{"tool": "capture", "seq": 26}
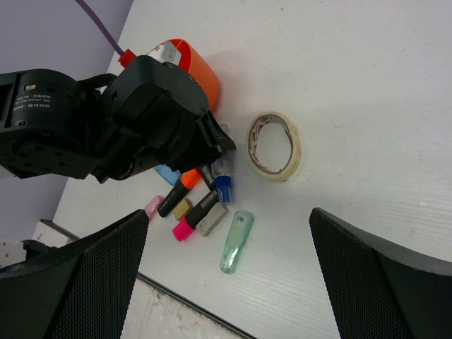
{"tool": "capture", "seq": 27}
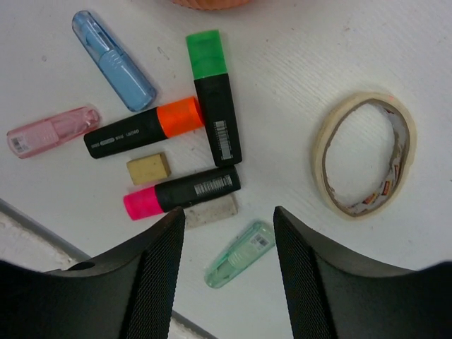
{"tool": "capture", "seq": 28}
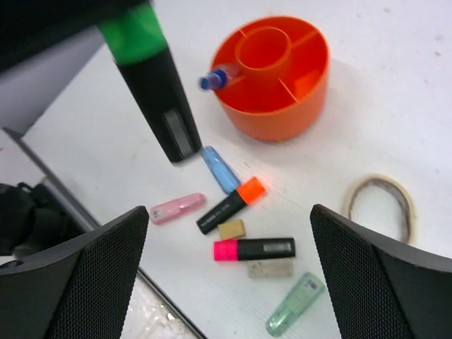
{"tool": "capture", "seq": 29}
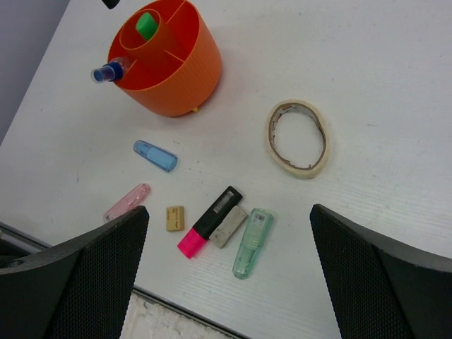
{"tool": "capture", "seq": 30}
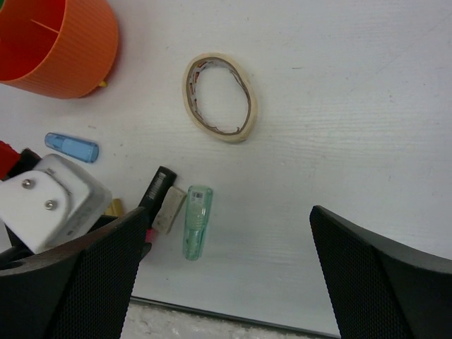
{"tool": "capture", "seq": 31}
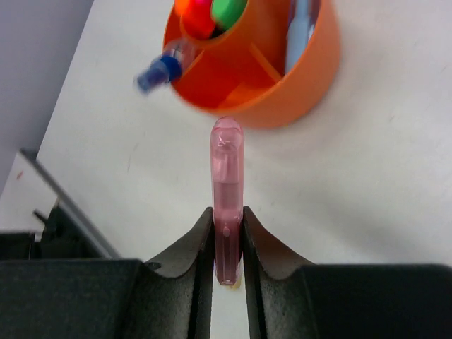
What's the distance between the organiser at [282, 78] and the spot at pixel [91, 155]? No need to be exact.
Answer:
15 inches
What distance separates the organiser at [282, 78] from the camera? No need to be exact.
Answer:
8 inches
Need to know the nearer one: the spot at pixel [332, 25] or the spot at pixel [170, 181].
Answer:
the spot at pixel [332, 25]
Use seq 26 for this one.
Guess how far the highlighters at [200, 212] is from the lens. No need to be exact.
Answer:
17 inches
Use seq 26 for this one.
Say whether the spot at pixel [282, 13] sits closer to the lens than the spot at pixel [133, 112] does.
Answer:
no
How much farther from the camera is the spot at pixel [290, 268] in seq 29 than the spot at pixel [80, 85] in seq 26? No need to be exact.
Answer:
3 inches
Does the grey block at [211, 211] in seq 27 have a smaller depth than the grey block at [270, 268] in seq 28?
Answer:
yes
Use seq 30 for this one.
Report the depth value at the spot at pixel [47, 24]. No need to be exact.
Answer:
11 inches
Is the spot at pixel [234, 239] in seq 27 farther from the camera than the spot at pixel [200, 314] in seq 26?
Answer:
no
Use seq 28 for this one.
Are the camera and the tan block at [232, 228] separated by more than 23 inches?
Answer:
no
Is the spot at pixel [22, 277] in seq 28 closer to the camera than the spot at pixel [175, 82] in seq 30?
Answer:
yes
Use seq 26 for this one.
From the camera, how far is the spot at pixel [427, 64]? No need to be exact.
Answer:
12 inches
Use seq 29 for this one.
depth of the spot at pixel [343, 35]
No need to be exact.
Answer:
15 inches
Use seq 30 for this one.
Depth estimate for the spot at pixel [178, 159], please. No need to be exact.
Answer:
13 inches
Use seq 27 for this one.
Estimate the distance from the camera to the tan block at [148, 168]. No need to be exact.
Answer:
9 inches
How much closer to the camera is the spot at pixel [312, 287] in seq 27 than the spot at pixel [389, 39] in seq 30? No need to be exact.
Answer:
8 inches
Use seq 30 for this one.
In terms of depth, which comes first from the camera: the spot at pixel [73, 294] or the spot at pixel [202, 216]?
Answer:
the spot at pixel [73, 294]
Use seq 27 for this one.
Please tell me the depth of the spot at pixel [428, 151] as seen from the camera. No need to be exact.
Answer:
9 inches
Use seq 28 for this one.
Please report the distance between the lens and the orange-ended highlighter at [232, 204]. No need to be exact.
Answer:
15 inches
